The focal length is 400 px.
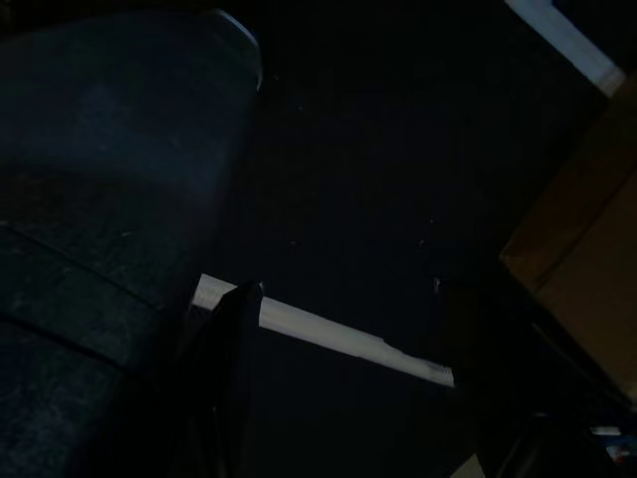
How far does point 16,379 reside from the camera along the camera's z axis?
10.6 cm
